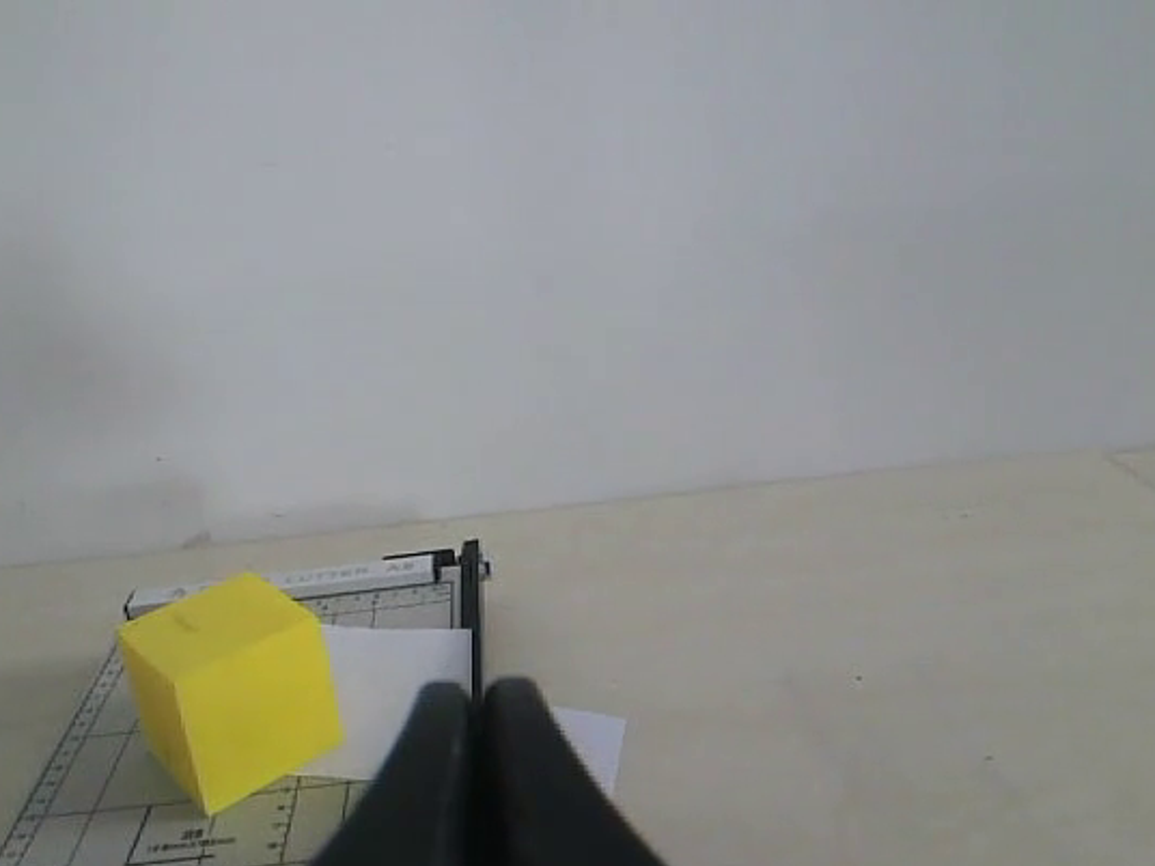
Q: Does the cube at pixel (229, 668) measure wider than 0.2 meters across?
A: no
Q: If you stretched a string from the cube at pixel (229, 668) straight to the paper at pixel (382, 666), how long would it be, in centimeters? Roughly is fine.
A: It comes to 10 centimeters.
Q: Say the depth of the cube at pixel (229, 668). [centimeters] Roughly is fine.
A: Somewhere near 40 centimeters.
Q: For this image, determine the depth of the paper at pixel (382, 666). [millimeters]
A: About 486 millimeters.
